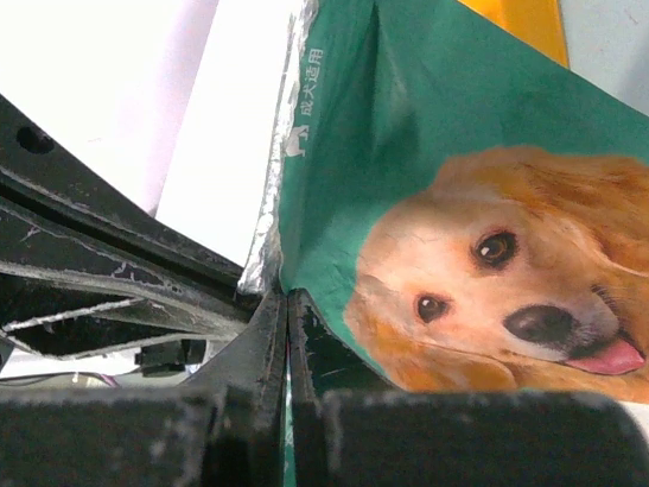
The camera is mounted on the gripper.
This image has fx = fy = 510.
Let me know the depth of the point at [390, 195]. 169 mm.
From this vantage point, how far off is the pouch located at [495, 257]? That's 181 mm.
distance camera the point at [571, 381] The camera is 195 mm from the point at [571, 381].
